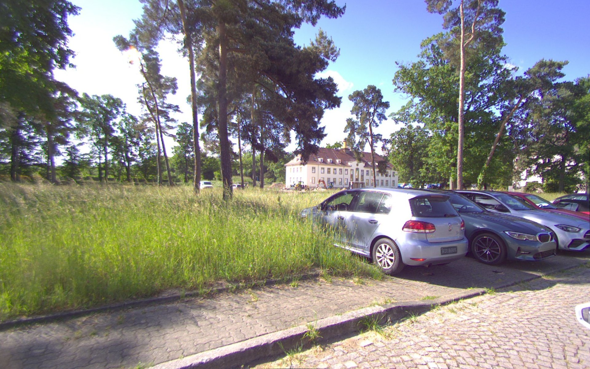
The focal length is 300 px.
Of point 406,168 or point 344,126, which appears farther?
point 406,168

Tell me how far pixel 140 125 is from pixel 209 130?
48600 millimetres

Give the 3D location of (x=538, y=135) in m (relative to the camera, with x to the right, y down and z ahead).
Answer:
(35.34, -7.27, 44.33)

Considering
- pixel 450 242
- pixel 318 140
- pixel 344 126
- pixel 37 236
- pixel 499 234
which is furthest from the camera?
pixel 344 126

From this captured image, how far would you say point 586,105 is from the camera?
4718cm

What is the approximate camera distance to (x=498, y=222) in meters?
6.24

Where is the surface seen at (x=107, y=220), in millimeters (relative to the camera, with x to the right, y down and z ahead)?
(-2548, 430, 4056)

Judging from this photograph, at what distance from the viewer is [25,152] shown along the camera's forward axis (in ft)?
223

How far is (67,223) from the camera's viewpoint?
168 inches

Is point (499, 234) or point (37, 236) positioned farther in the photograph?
point (499, 234)

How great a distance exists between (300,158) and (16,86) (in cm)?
1400

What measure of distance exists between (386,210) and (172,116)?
174 ft

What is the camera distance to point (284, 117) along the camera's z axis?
12.1 m

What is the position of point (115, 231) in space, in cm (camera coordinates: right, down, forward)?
(-250, 59, 415)

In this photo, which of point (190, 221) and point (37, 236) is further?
point (190, 221)

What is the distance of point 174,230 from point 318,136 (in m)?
7.42

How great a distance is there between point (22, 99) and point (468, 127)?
57.4m

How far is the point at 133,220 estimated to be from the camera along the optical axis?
4312mm

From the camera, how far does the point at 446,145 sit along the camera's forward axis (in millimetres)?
49128

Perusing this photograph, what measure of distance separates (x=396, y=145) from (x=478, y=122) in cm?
2845

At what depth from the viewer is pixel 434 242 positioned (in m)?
4.99

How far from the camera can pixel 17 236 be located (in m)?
3.62

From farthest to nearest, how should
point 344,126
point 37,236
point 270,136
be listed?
1. point 344,126
2. point 270,136
3. point 37,236
